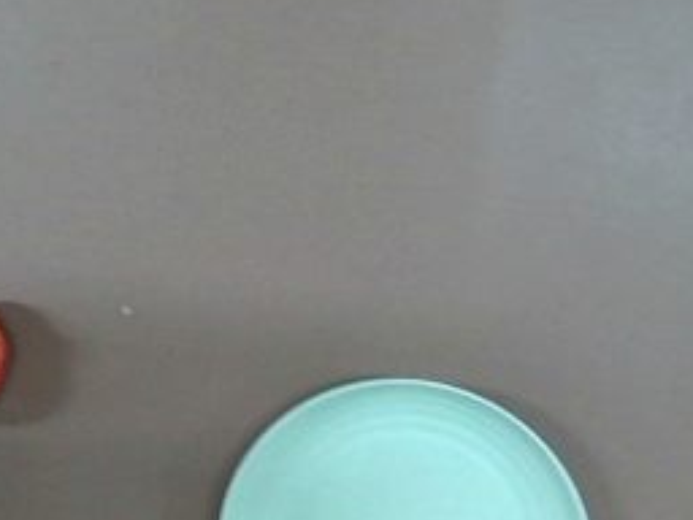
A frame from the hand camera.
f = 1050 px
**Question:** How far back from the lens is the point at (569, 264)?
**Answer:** 60.7cm

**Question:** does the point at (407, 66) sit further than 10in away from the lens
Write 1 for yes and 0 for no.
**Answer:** 1

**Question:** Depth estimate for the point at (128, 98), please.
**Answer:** 64.6cm

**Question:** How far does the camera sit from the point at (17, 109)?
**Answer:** 65.8cm

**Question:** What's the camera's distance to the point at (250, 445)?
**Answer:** 64.5cm

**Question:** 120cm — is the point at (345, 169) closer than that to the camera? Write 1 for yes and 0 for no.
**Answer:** 1

